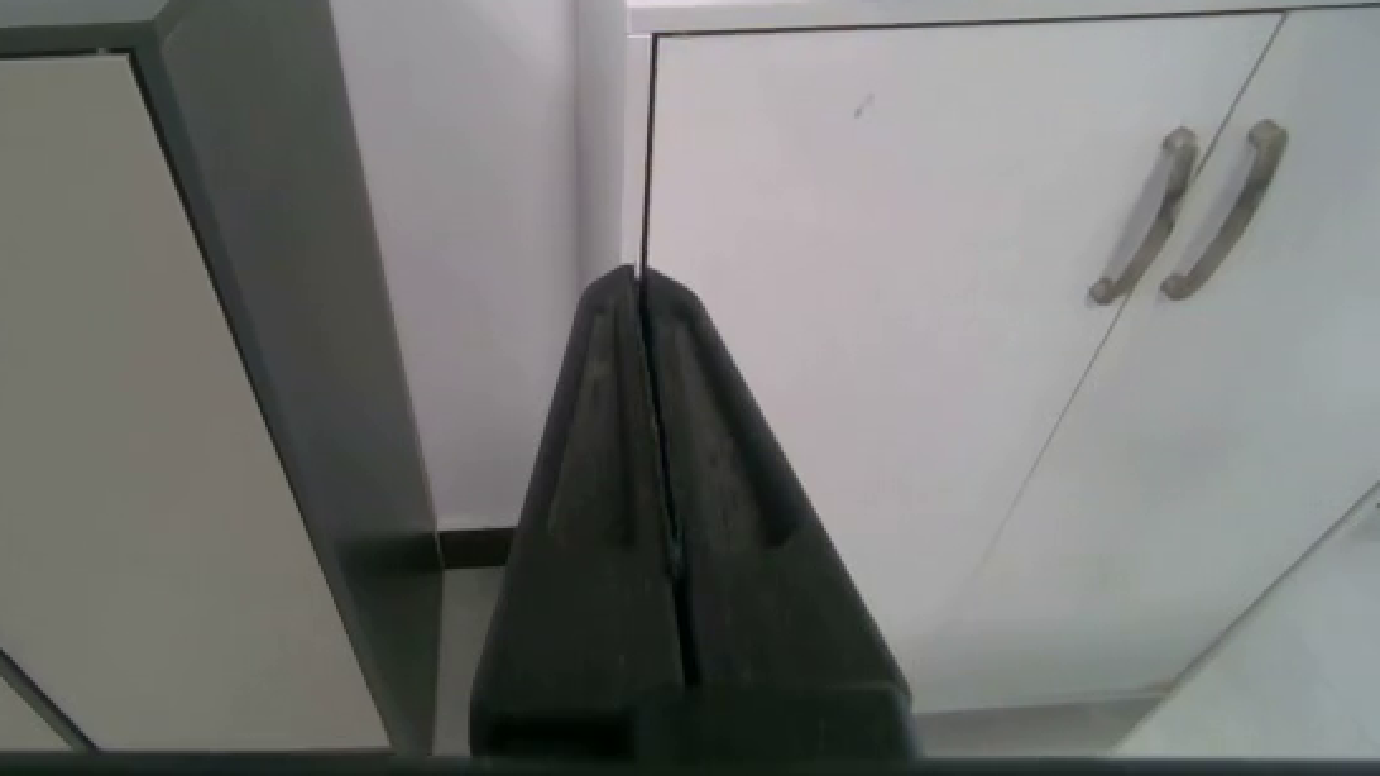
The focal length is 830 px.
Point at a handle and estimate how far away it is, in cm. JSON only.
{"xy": [1267, 135], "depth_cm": 27.4}
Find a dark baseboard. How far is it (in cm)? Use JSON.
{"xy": [468, 547], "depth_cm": 82.7}
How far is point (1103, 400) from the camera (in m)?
0.374
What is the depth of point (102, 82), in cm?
25.4
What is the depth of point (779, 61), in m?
0.251
